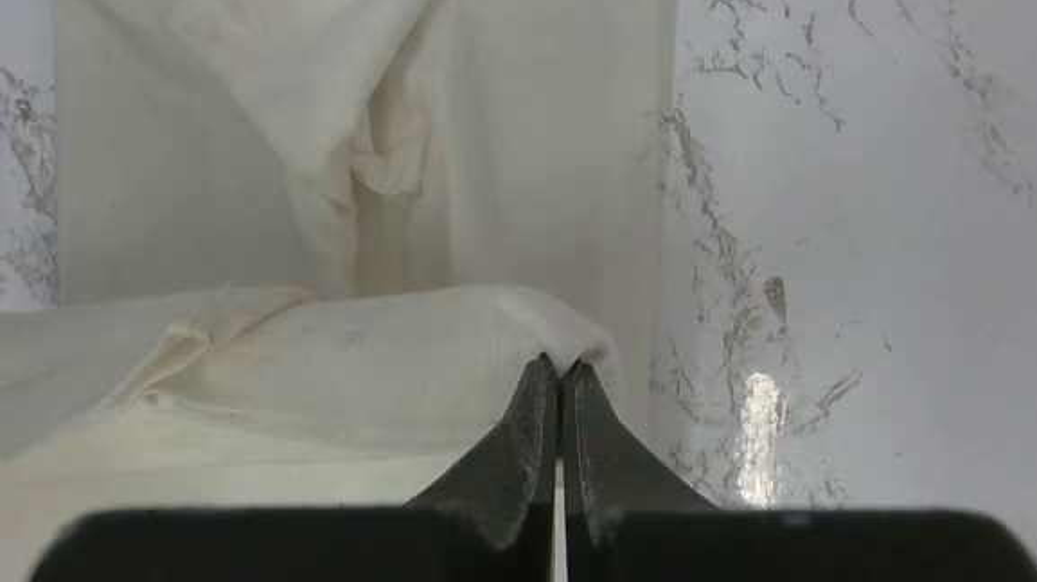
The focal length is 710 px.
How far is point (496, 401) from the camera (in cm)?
17.7
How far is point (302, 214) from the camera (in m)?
0.241
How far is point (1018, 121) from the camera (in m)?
0.233
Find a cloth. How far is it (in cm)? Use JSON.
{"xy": [356, 72], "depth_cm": 22.9}
